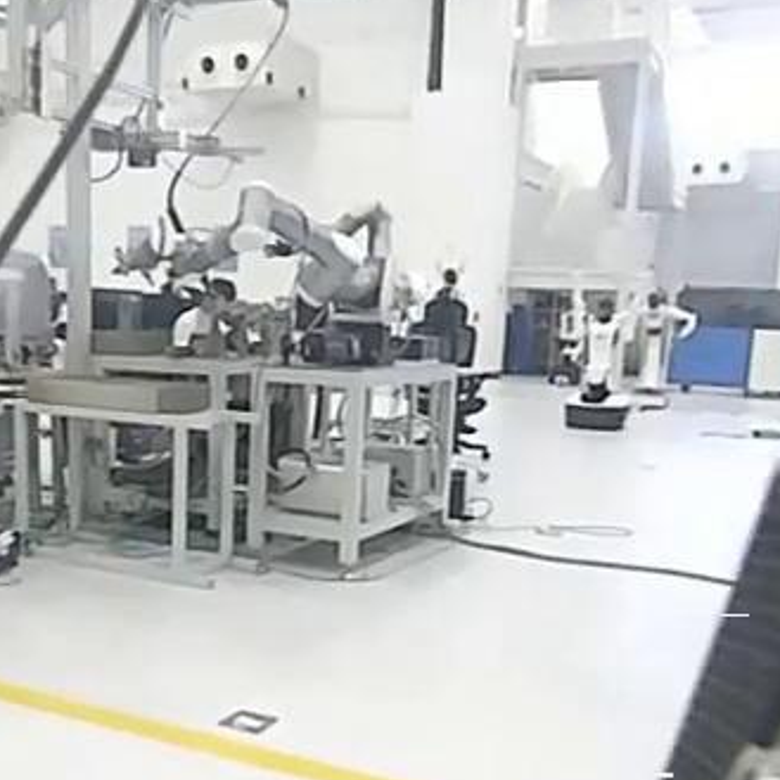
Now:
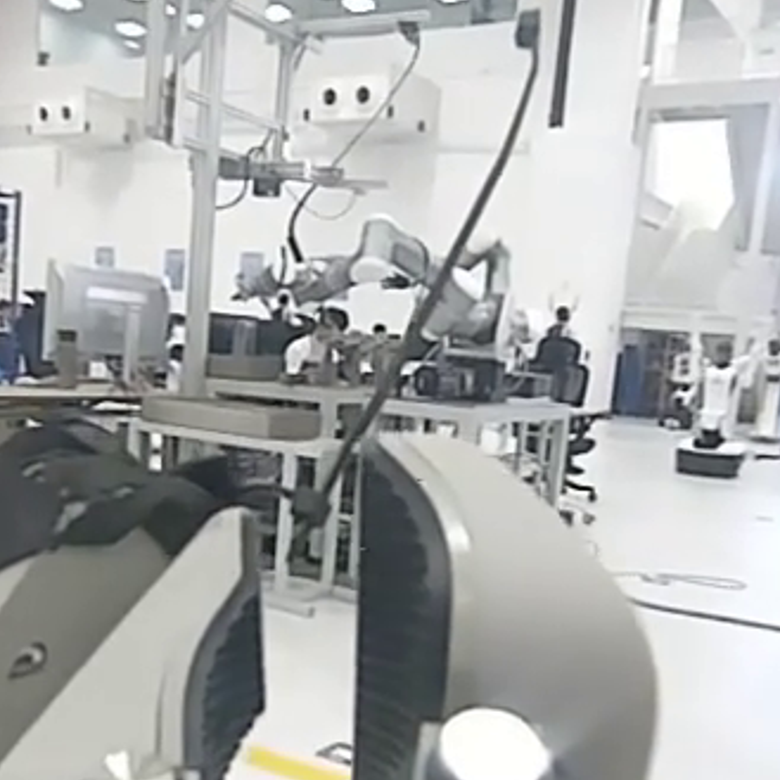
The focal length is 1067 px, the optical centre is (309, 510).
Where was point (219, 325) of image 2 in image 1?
[102, 301]
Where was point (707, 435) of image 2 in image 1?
[594, 389]
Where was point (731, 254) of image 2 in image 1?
[610, 212]
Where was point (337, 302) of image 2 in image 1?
[222, 272]
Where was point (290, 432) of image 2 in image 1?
[179, 406]
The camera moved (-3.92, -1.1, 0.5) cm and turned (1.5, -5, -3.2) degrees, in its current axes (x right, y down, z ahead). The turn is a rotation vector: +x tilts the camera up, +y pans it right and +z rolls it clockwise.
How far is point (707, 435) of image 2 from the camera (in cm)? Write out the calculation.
In image 1: (594, 389)
Lens distortion: small
Without the rotation = (594, 389) rotated by (-1.5, 5, 3.2) degrees = (701, 433)
Shift in x = 701 - 707 = -6 px, too small to triangulate
Depth by eye ≈ 687.7 cm
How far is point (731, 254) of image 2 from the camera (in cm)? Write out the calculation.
In image 1: (610, 212)
Lens distortion: small
Without the rotation = (610, 212) rotated by (-1.5, 5, 3.2) degrees = (727, 254)
Shift in x = 727 - 731 = -4 px, too small to triangulate
Depth by eye ≈ 666.4 cm
